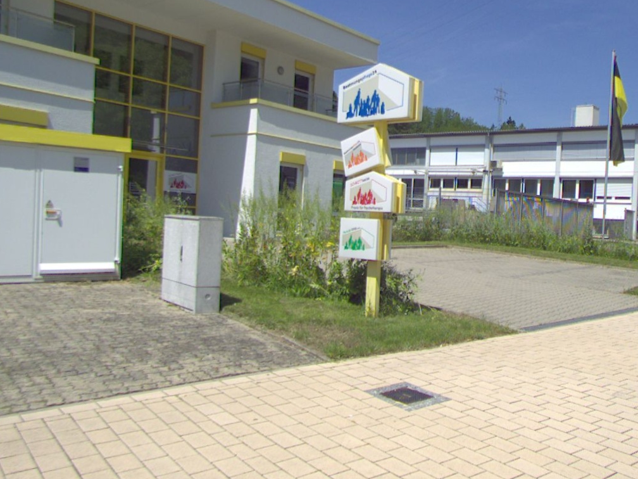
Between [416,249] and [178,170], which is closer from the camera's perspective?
[416,249]

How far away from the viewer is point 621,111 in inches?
938

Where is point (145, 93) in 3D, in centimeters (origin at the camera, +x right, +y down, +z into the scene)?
(-607, -498, 2315)

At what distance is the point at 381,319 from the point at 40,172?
5344 mm

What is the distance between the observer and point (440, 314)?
319 inches

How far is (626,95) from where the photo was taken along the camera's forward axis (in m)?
23.2

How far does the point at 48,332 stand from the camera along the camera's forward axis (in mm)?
6727

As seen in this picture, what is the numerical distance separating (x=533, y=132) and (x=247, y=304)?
3618 cm

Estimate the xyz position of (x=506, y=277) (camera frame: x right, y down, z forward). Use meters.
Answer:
(4.00, 0.78, 13.09)

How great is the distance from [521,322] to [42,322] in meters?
5.82

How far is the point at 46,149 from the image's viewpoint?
9.46m

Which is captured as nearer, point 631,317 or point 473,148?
point 631,317

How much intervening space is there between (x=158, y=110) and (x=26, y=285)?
11.7 meters

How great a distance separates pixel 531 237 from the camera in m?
20.3

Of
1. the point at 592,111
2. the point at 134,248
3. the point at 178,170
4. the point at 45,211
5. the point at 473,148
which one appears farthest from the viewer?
the point at 592,111

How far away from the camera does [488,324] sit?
25.8 ft

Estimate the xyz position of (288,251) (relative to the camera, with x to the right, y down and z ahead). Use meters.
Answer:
(-0.43, 0.17, 9.47)

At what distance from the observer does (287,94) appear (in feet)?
75.5

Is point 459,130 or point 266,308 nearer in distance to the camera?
point 266,308

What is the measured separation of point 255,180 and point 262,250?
31.9 ft

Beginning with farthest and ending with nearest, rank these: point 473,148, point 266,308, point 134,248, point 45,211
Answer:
point 473,148, point 134,248, point 45,211, point 266,308

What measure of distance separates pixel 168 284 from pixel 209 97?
1327 centimetres

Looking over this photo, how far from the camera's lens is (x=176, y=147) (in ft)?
64.2
